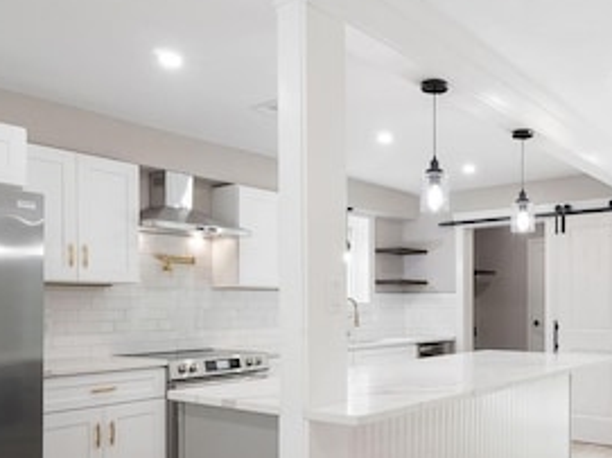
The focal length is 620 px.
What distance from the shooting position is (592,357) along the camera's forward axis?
3.42 m

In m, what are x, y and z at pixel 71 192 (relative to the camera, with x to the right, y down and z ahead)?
(-1.36, -0.19, 4.24)

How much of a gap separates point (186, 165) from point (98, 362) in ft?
5.13

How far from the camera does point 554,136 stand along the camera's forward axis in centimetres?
368

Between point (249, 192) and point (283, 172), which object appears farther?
point (249, 192)

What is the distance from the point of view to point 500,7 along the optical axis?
8.80 feet

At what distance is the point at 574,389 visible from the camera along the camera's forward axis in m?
5.34

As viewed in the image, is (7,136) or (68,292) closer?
(7,136)

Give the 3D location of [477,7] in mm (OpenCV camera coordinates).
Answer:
(754, -940, 2703)

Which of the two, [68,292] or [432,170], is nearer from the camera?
[432,170]

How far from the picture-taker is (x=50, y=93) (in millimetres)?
4182

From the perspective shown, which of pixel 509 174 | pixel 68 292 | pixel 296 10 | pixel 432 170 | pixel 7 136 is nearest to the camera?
pixel 296 10

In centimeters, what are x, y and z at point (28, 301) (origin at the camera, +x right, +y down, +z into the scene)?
(-131, 38, 340)

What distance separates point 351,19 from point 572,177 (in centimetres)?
412

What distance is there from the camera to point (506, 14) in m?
2.73

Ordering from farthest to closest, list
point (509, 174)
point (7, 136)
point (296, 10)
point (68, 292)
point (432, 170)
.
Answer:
point (509, 174) → point (68, 292) → point (7, 136) → point (432, 170) → point (296, 10)

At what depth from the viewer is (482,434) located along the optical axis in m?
3.03

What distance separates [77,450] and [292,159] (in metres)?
2.45

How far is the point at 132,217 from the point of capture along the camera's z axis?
4.48 m

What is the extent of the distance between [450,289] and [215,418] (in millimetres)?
4585

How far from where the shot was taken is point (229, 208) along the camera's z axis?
512 cm

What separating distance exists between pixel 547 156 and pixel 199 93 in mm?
2780

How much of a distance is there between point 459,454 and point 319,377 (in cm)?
120
